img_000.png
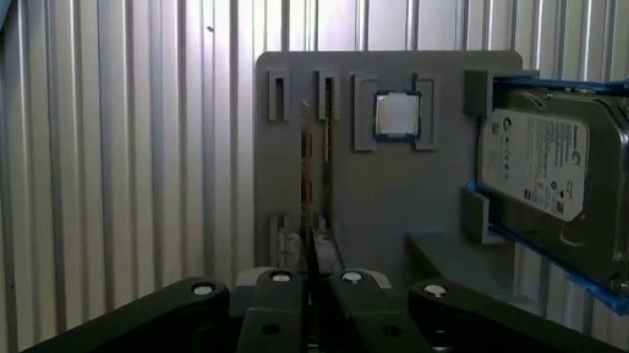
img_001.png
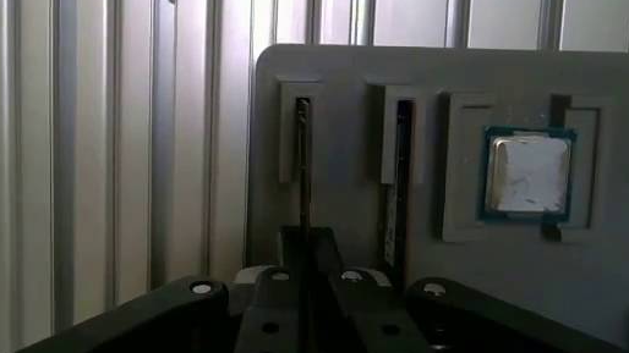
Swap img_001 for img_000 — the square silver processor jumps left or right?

Left

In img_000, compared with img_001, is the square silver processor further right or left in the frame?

Left

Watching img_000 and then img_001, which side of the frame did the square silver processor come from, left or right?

Left

